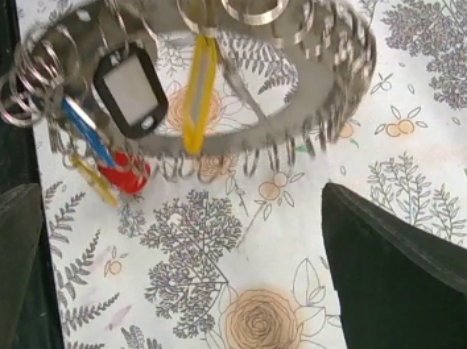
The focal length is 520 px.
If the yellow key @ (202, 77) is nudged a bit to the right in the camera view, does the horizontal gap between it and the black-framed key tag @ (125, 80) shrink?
no
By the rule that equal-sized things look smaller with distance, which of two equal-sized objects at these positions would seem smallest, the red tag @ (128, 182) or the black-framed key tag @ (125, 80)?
the red tag
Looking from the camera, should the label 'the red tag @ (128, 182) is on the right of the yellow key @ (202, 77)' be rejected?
yes
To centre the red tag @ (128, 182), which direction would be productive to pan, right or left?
left
